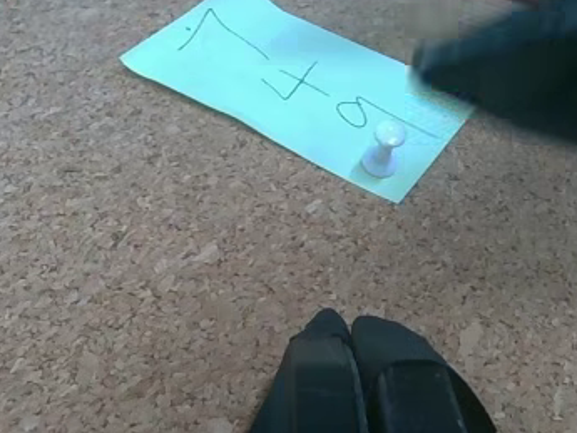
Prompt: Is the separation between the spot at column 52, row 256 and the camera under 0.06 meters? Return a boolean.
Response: false

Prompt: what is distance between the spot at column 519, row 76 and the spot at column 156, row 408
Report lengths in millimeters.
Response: Somewhere around 69 millimeters.

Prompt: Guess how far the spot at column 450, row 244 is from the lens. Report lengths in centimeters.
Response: Maybe 13.0 centimeters.

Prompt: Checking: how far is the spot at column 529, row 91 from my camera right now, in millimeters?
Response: Close to 90 millimeters.

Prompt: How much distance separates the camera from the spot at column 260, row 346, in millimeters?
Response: About 107 millimeters.

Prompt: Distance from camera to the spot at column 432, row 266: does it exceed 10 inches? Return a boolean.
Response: false

